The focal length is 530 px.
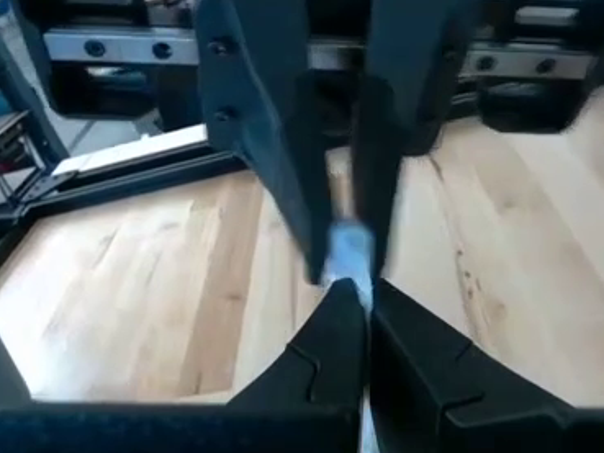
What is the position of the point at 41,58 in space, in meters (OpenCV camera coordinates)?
(-0.081, -0.053, 0.165)

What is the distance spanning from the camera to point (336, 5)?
0.515ft

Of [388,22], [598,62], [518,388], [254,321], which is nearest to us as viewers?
[518,388]

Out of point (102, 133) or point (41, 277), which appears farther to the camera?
point (102, 133)

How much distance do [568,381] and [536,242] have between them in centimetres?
12.8

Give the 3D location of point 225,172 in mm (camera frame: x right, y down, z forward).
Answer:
(-94, -67, 653)

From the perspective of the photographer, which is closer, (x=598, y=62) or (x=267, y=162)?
(x=267, y=162)

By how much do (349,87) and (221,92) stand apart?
0.135 feet

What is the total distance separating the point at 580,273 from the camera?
369 mm

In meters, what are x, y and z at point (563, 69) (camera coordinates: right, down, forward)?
(0.085, -0.051, 0.167)

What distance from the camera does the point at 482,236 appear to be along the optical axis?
1.410 ft

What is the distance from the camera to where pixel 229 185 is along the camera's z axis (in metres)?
0.625

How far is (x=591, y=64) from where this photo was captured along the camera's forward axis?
0.538 feet

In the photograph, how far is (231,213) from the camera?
57.5 cm

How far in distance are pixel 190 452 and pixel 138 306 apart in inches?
18.80

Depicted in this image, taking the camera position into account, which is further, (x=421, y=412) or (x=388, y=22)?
(x=388, y=22)

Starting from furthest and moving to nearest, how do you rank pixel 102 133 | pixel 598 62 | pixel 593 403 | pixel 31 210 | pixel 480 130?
pixel 102 133 → pixel 31 210 → pixel 480 130 → pixel 593 403 → pixel 598 62

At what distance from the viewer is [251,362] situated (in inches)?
15.49

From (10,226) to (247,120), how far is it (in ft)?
2.008

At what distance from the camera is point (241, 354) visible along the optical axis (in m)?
0.403

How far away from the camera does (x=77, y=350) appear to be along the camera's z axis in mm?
460

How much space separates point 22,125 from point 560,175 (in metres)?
1.734

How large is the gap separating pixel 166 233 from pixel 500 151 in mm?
360
